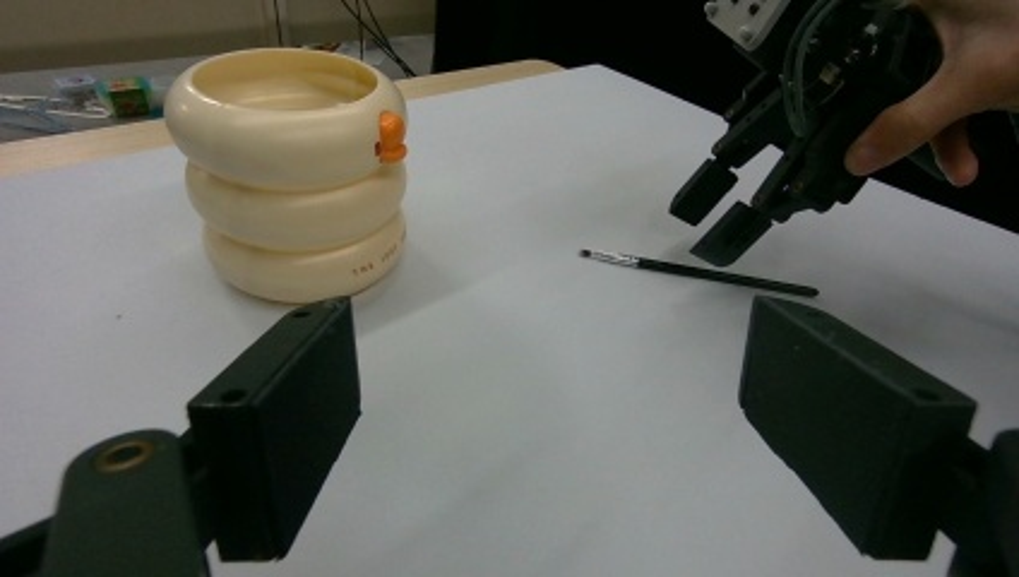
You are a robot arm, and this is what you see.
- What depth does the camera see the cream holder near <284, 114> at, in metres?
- Relative to the camera, the cream holder near <284, 114> sits at a depth of 0.205 m.
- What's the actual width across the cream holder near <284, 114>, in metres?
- To fit around the cream holder near <284, 114>, the fingers should spread 0.095 m.
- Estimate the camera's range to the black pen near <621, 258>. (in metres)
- The estimated depth of the black pen near <621, 258> from the camera is 0.329 m.
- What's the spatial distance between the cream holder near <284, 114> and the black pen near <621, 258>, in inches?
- A straight line from the cream holder near <284, 114> to the black pen near <621, 258> would be 8.2 in long.
